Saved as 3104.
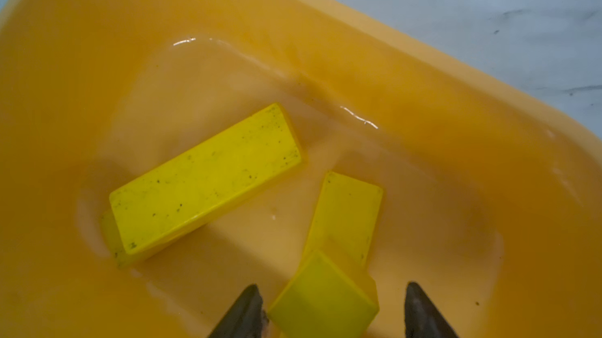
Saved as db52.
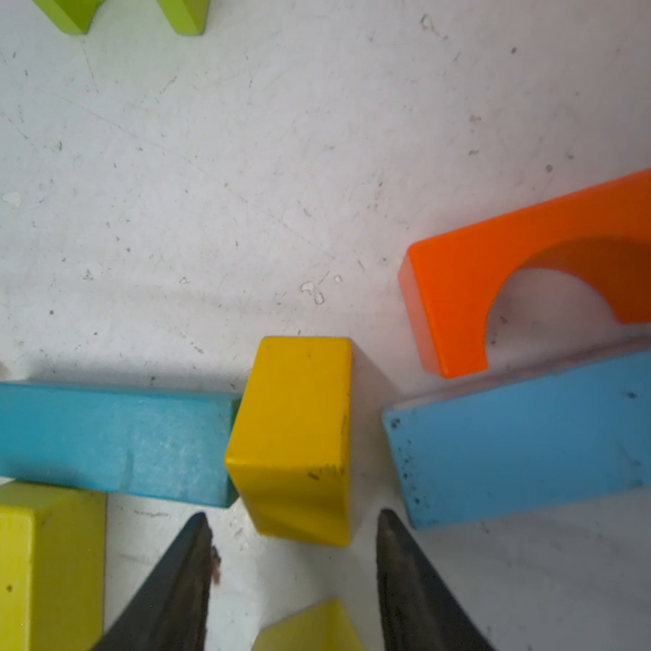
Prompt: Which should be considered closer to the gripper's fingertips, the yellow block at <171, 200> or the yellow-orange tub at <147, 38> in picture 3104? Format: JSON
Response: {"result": "yellow block"}

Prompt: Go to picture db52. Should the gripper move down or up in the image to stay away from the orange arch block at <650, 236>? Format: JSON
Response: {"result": "down"}

